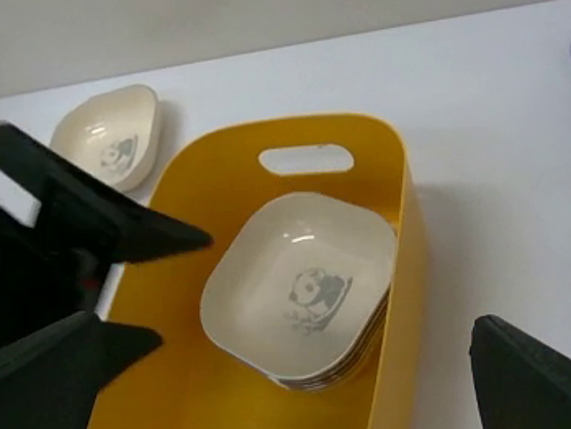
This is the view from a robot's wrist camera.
Could you tell me how far apart pixel (40, 90) and pixel (364, 31) really are? No need to be exact.
18 inches.
Roughly how far is pixel (429, 66) from pixel (296, 382) in the actual scene? No need to be exact.
14 inches.
What's the depth to pixel (296, 382)? No need to be exact.
17 inches.
Tell me which of pixel (159, 136) and pixel (40, 90) is more distant from the lens.
Pixel (40, 90).
Which one is farther, camera-wise: pixel (557, 259) or pixel (364, 31)?
Pixel (364, 31).
